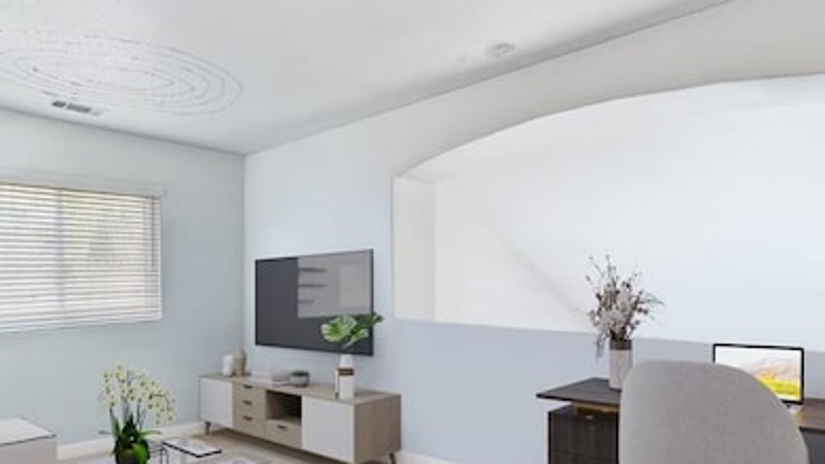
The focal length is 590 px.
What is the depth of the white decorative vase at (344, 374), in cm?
411.7
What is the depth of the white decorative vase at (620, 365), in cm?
296.5
